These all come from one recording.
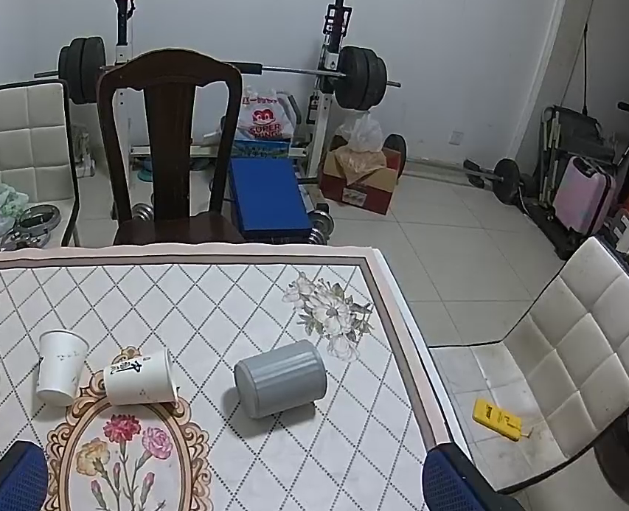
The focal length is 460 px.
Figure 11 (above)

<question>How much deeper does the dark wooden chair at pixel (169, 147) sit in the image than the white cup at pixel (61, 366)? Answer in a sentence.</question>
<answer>Compared with the white cup at pixel (61, 366), the dark wooden chair at pixel (169, 147) is farther from the lens by 79.5 centimeters.</answer>
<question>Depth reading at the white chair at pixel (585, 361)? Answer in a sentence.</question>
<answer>From the lens, the white chair at pixel (585, 361) is about 96.5 centimeters away.</answer>
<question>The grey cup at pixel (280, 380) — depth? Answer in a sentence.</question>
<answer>The distance from the camera to the grey cup at pixel (280, 380) is 54.7 centimeters.</answer>
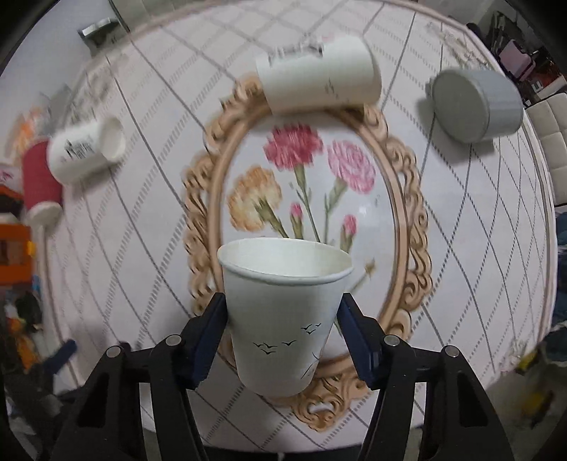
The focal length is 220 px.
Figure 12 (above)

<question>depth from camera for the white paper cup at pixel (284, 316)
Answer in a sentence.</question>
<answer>The camera depth at the white paper cup at pixel (284, 316) is 8.7 centimeters.</answer>
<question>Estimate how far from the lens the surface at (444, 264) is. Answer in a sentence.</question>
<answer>The depth of the surface at (444, 264) is 14.7 centimeters.</answer>
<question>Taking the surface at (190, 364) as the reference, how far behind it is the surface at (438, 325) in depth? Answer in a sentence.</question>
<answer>From the camera, the surface at (438, 325) is more distant than the surface at (190, 364) by 8.2 centimeters.</answer>
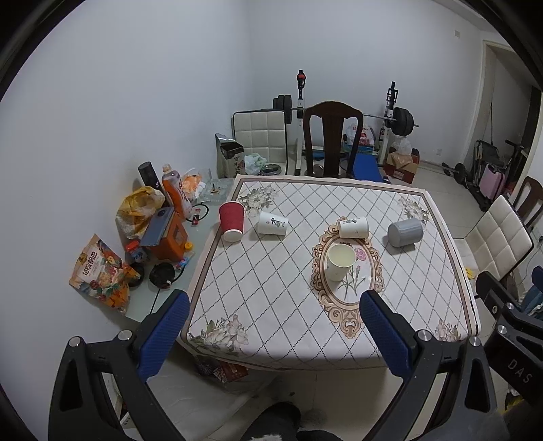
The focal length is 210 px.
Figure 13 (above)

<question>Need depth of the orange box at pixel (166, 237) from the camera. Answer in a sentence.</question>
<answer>Looking through the camera, the orange box at pixel (166, 237) is about 54.0 centimeters away.</answer>
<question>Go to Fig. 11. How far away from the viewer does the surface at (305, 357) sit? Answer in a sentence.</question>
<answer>The surface at (305, 357) has a depth from the camera of 57.2 centimeters.</answer>
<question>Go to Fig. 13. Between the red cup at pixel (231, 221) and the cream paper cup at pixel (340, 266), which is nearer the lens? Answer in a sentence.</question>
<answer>The nearer to the camera, of the cream paper cup at pixel (340, 266) and the red cup at pixel (231, 221), is the cream paper cup.</answer>
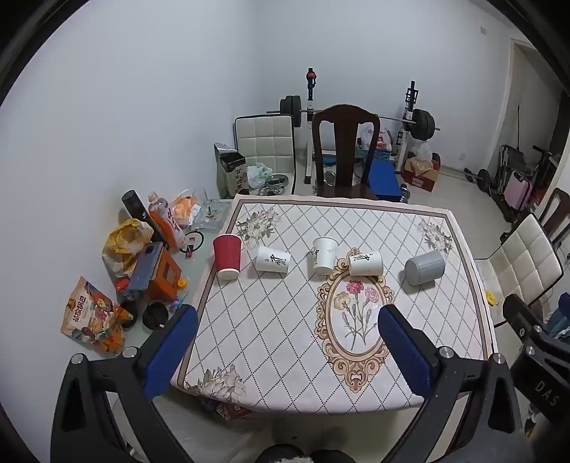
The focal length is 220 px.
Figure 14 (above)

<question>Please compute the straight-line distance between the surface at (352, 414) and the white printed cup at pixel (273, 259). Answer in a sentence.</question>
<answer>Between the surface at (352, 414) and the white printed cup at pixel (273, 259), the distance is 44.4 centimeters.</answer>
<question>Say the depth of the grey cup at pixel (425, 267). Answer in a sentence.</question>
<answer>The distance between the lens and the grey cup at pixel (425, 267) is 50.1 centimeters.</answer>
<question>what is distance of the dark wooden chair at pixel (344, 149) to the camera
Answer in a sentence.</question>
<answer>The depth of the dark wooden chair at pixel (344, 149) is 123.9 centimeters.</answer>
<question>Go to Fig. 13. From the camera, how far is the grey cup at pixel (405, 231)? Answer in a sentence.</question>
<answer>The camera's distance to the grey cup at pixel (405, 231) comes out to 54.9 centimeters.</answer>
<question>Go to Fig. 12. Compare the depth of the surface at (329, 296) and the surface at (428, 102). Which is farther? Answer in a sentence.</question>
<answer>Between the surface at (329, 296) and the surface at (428, 102), the object deeper in the scene is the surface at (428, 102).</answer>
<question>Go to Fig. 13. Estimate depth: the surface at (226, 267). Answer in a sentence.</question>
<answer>The range from the camera to the surface at (226, 267) is 59.9 centimeters.</answer>
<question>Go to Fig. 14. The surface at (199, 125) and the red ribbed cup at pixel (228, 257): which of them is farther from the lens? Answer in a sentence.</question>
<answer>Comparing the surface at (199, 125) with the red ribbed cup at pixel (228, 257), the object at greater depth is the surface at (199, 125).</answer>
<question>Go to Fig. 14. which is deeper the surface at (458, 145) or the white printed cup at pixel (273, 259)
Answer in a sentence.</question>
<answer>Of the pair the surface at (458, 145) and the white printed cup at pixel (273, 259), the one farther out is the surface at (458, 145).</answer>
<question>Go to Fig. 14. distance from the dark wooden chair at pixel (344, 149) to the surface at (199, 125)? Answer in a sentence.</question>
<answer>The segment joining the dark wooden chair at pixel (344, 149) and the surface at (199, 125) has a length of 85.6 centimeters.</answer>
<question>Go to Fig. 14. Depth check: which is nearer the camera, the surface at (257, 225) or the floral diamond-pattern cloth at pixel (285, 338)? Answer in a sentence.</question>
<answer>Comparing the surface at (257, 225) with the floral diamond-pattern cloth at pixel (285, 338), the nearer to the camera is the floral diamond-pattern cloth at pixel (285, 338).</answer>
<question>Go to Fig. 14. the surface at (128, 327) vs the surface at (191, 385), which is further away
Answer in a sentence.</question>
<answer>Of the surface at (128, 327) and the surface at (191, 385), the camera is farther from the surface at (128, 327).</answer>
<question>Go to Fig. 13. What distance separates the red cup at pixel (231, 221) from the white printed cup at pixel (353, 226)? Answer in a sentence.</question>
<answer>The direct distance between the red cup at pixel (231, 221) and the white printed cup at pixel (353, 226) works out to 37.5 centimeters.</answer>
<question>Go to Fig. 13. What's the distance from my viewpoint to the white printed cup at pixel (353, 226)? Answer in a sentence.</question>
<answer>The white printed cup at pixel (353, 226) is at a depth of 60.1 centimeters.</answer>
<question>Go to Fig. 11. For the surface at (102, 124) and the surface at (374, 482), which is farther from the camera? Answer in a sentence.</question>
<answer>For the surface at (102, 124) versus the surface at (374, 482), the deeper object is the surface at (102, 124).</answer>
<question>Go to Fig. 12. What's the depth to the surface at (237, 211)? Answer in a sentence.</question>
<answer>The depth of the surface at (237, 211) is 16.1 centimeters.</answer>
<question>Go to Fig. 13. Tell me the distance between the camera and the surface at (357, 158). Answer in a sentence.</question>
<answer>The camera is separated from the surface at (357, 158) by 192.3 centimeters.</answer>
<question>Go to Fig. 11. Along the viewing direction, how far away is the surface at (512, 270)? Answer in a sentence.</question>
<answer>The depth of the surface at (512, 270) is 236.1 centimeters.</answer>
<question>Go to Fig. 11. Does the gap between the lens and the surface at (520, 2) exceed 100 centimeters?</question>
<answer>yes</answer>
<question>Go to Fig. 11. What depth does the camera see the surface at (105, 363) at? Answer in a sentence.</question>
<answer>The estimated depth of the surface at (105, 363) from the camera is 58.9 centimeters.</answer>
